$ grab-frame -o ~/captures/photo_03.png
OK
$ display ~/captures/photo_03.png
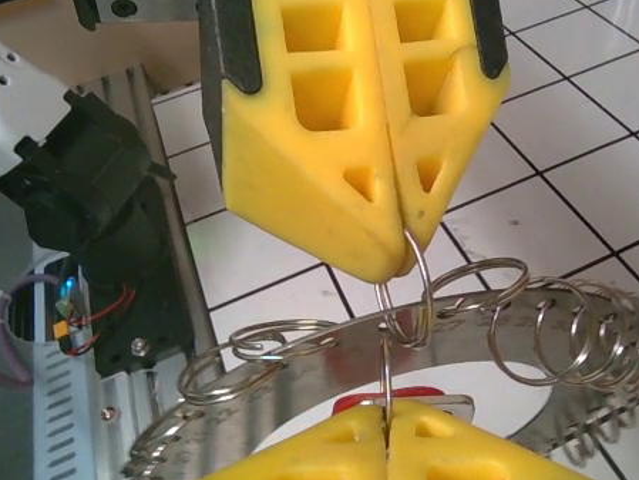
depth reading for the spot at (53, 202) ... 36.7 cm.
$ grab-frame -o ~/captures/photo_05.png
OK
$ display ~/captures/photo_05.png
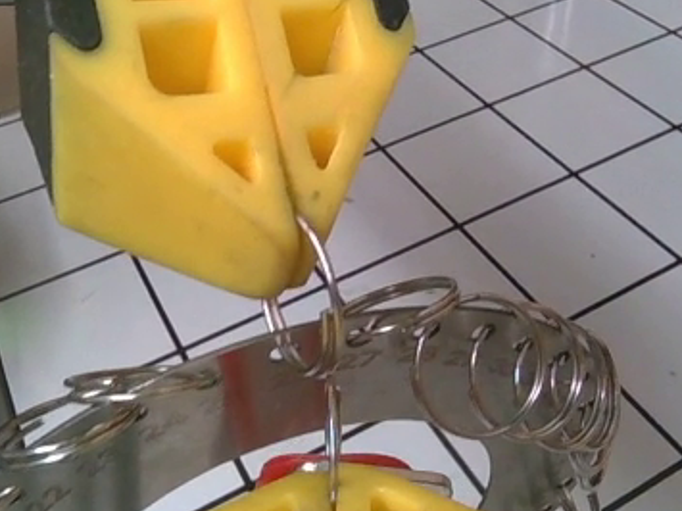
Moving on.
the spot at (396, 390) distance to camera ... 13.1 cm.
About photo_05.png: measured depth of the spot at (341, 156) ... 10.2 cm.
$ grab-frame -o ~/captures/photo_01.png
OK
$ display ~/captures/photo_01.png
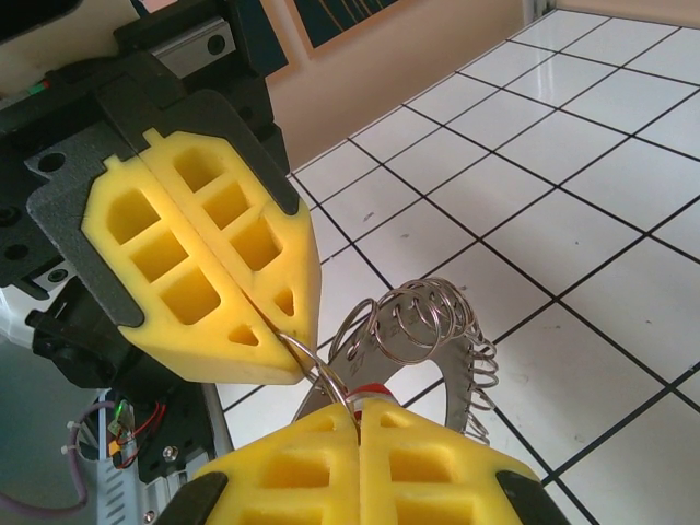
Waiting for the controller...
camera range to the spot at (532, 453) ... 29.2 cm.
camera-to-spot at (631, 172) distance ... 41.8 cm.
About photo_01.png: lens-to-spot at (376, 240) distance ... 48.4 cm.
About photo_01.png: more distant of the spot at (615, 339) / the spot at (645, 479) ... The spot at (615, 339).
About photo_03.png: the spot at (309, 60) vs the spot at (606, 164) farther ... The spot at (606, 164).
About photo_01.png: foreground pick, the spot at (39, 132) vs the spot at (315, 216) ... The spot at (39, 132).
